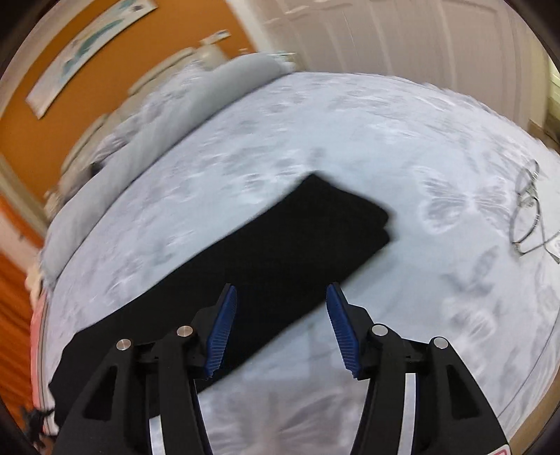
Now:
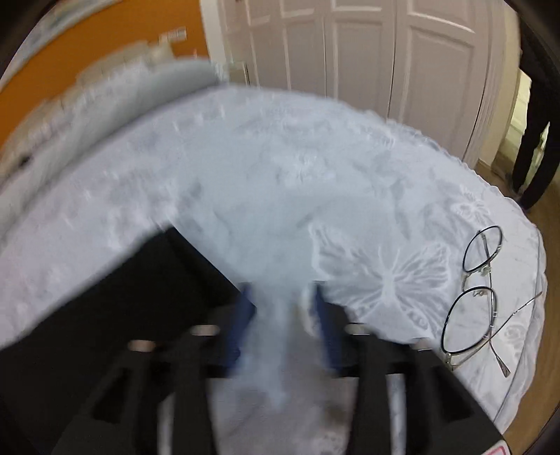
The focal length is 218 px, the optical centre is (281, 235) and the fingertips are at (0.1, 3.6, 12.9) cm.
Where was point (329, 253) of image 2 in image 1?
[429, 183]
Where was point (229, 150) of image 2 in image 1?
[331, 124]
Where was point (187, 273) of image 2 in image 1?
[339, 202]
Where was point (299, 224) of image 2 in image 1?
[404, 167]
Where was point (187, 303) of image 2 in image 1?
[346, 219]
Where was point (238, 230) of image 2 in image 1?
[363, 174]
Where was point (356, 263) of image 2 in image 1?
[447, 188]
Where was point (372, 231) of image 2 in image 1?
[453, 169]
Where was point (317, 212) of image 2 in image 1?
[414, 159]
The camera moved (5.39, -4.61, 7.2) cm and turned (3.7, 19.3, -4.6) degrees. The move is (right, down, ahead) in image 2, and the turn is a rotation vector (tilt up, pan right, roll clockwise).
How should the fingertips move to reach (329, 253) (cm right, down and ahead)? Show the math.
In image 1: (429, 183)
Lens distortion: too large to triangulate
Estimated depth: about 16.3 cm
Right of the camera = (x - centre x) * depth / focal length = (329 - 281) * 16.3 / 218 = 3.6 cm
Down from the camera = (y - centre y) * depth / focal length = (253 - 235) * 16.3 / 218 = 1.3 cm
Offset = (right, down, depth) - fingertips = (3.6, 1.3, 16.3) - (0.1, 3.6, 12.9) = (3.5, -2.3, 3.4) cm
If I closed now, would that point be between the fingertips? no
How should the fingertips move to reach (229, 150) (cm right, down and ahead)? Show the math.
In image 1: (331, 124)
Lens distortion: too large to triangulate
Estimated depth: about 27.6 cm
Right of the camera: about -7.1 cm
Down from the camera: about -11.6 cm
Offset = (right, down, depth) - fingertips = (-7.1, -11.6, 27.6) - (0.1, 3.6, 12.9) = (-7.2, -15.2, 14.7) cm
If I closed now, would that point be between the fingertips? no
